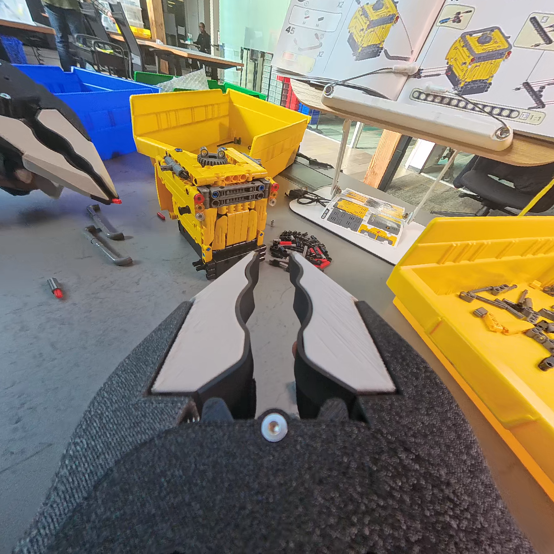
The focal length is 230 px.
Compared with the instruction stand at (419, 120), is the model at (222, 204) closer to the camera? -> Yes
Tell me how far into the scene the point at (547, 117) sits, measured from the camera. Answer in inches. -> The depth is 8.7 in.
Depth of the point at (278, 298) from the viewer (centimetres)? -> The camera is 24.8 cm from the point at (278, 298).
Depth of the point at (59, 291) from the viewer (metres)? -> Estimated at 0.207 m.
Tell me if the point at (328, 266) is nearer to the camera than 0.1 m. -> No
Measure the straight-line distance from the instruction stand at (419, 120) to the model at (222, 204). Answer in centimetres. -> I get 23.8 cm.
